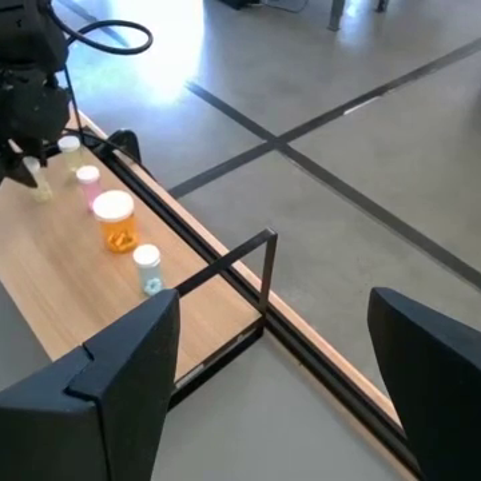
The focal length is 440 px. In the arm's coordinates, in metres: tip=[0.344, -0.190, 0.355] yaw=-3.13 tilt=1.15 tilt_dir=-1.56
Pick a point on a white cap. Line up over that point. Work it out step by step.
White cap: at (114, 202)
Where the gripper would land: below the picture
Offset right in the picture ≈ -0.154 m
Offset up in the picture ≈ 0.310 m
Picture right, in the arm's axes = (cos(yaw), sin(yaw)) = (cos(-3.13), sin(-3.13)) = (-1.000, -0.012)
Picture up, in the arm's axes = (-sin(yaw), cos(yaw)) = (0.012, -1.000)
Move = offset right × picture right + offset up × picture up = -0.154 × (-1.000, -0.012) + 0.310 × (0.012, -1.000) = (0.158, -0.308) m
Target = tip + move = (0.344, -0.190) + (0.158, -0.308) = (0.502, -0.498) m
Distance to move = √(0.158² + (-0.308)²) = 0.346 m
Lined up before moving (within 0.02 m)? 0.346 ≥ 0.02, so no
